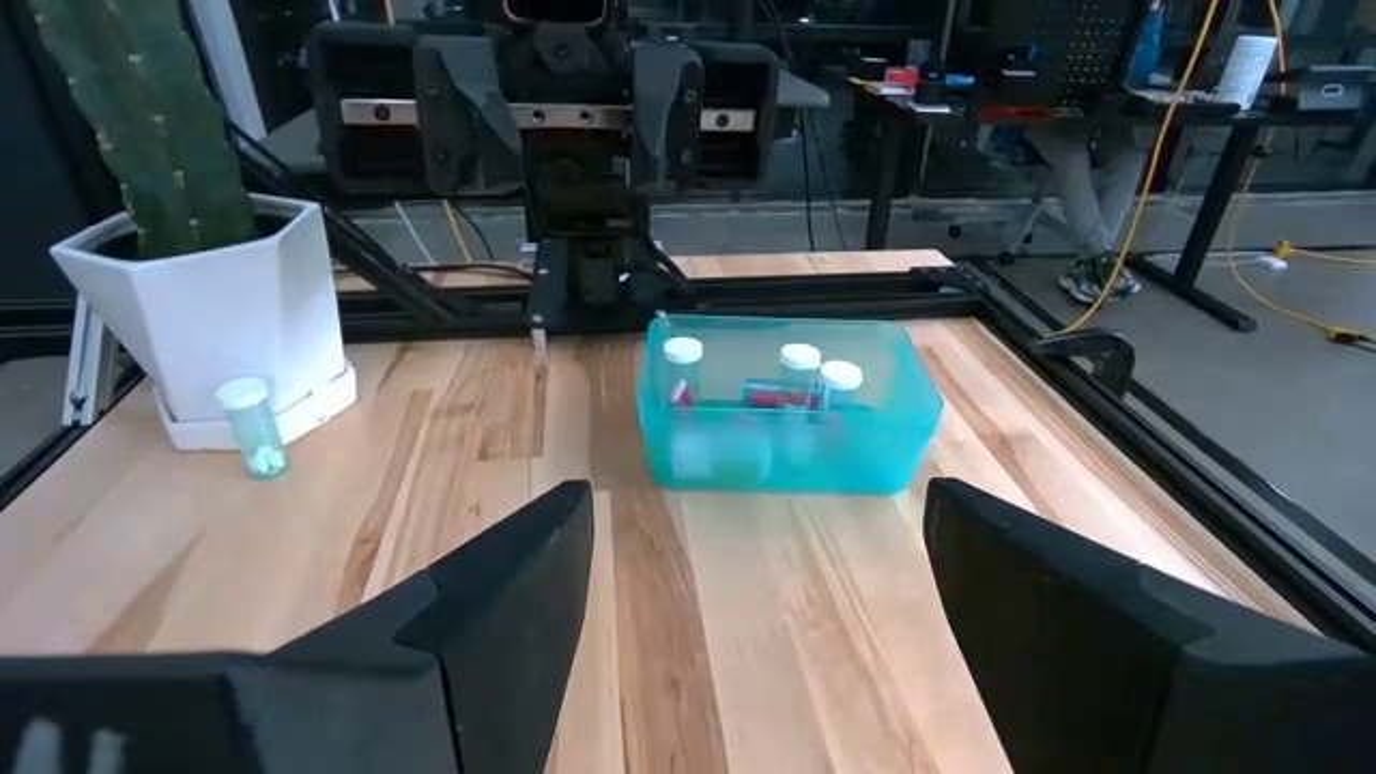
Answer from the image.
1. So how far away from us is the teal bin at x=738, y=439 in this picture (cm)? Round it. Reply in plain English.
From the viewpoint of this photo, the teal bin at x=738, y=439 is 41 cm away.
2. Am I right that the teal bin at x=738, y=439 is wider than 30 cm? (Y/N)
N
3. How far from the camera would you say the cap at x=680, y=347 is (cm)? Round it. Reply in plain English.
The cap at x=680, y=347 lies at roughly 47 cm from the camera.
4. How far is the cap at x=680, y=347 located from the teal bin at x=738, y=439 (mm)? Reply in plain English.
Measured point to point, the cap at x=680, y=347 and the teal bin at x=738, y=439 are 89 mm apart.
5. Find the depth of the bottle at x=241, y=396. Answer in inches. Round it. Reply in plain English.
Seen from the camera, the bottle at x=241, y=396 lies at a depth of 16 in.
